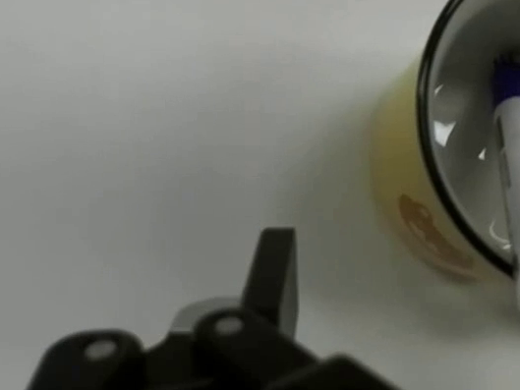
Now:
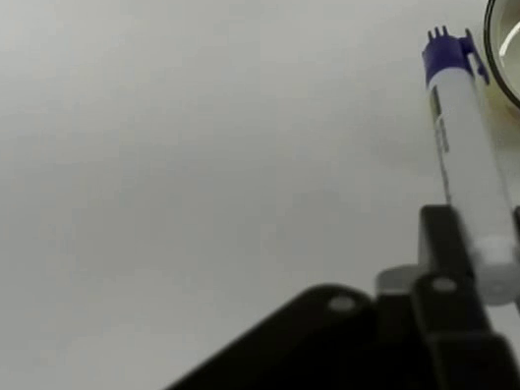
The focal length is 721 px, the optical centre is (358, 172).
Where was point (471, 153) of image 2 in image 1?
moved
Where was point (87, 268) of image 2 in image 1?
out of view
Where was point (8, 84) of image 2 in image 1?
out of view
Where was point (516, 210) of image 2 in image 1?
on the gripper
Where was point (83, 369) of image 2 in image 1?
out of view
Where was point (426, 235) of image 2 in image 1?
on the gripper
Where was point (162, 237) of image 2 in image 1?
out of view
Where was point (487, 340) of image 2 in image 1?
on the gripper
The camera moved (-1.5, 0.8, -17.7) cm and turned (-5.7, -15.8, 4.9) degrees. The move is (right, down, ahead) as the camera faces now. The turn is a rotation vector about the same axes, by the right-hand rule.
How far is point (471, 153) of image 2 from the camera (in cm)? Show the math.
Match in image 1: it moved, so can't triangulate
Estimated depth ≈ 18.7 cm
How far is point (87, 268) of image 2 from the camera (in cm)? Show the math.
Match in image 1: out of view, so can't triangulate
Estimated depth ≈ 44.3 cm
